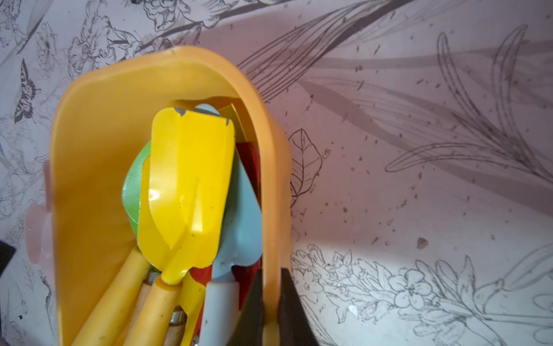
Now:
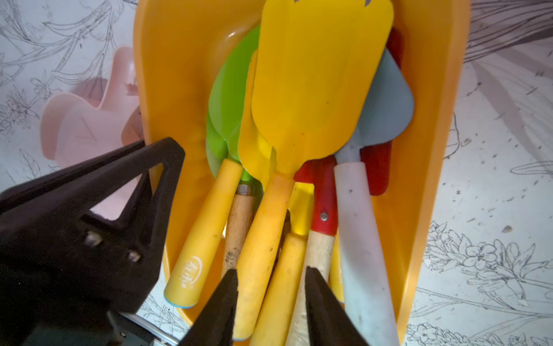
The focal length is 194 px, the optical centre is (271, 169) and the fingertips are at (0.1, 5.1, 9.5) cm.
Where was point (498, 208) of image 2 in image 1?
[396, 217]
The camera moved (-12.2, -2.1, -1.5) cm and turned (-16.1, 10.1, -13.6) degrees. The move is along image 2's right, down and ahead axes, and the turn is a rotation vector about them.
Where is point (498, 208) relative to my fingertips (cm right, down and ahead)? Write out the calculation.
Match in image 1: (396, 217)
Lens distortion: small
With the camera's turn undone = (396, 217) rotated by (16.1, -10.1, 13.6) degrees = (342, 181)
Disparity in x = 342 - 498 = -156 px
Pixels from centre = 342 - 271 = 71 px
Depth = (focal length × move right - pixels from centre × move ahead) / disparity = (194 × (-12.2) - 71 × (-1.5)) / (-156) = (-2366.8 - (-106.5)) / (-156) = -2260.3 / (-156) = 14.5 cm
Right of the camera ≈ 16.9 cm
Down from the camera ≈ 2.7 cm
From the fingertips = (right, down, depth) - fingertips = (16.9, 2.7, 14.5) - (0.1, 5.1, 9.5) = (16.8, -2.4, 5.0) cm
Is that point where the fingertips would close? no
